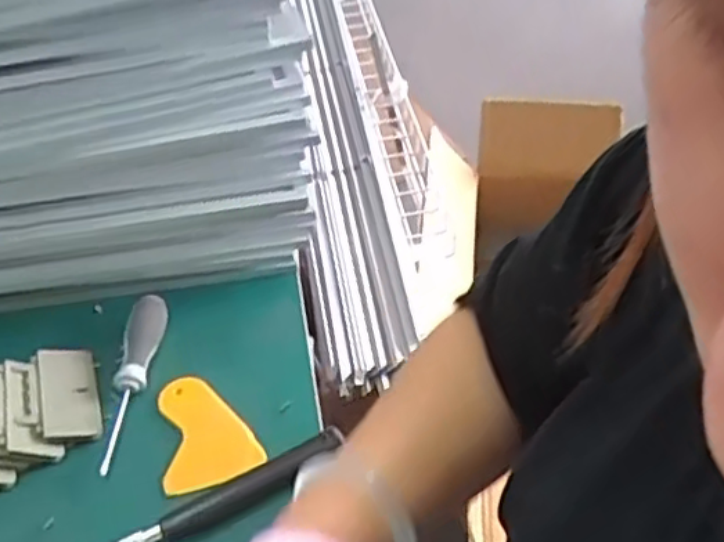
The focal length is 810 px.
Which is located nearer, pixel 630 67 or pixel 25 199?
pixel 25 199

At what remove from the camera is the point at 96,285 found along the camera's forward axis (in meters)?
0.71

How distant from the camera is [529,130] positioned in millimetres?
1379

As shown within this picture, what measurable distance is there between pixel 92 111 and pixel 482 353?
34.7 centimetres

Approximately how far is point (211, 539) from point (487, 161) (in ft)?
3.03

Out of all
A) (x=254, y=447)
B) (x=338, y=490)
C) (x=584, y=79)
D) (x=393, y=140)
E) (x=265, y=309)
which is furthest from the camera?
(x=584, y=79)

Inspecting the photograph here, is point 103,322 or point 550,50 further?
point 550,50

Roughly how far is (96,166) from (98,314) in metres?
0.16

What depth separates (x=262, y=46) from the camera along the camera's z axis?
628mm

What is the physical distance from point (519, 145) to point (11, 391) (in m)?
0.98

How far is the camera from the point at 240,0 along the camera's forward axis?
0.60 m

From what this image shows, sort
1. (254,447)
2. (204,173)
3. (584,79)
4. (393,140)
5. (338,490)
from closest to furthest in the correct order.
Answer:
(338,490) < (254,447) < (204,173) < (393,140) < (584,79)

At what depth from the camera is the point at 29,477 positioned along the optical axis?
1.937ft

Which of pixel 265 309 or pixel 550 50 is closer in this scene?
pixel 265 309

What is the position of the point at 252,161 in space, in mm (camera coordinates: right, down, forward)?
(-88, -88, 656)

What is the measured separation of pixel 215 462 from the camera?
1.921 feet

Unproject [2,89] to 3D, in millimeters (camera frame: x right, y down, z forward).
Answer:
(-264, -134, 609)

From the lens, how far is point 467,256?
1318mm

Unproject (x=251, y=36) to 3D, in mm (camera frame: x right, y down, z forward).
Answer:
(-84, -178, 618)

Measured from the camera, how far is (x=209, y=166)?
0.66 meters

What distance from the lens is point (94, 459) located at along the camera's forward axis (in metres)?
0.60

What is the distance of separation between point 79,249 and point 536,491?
0.46m

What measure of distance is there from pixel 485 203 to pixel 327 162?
41.3 centimetres
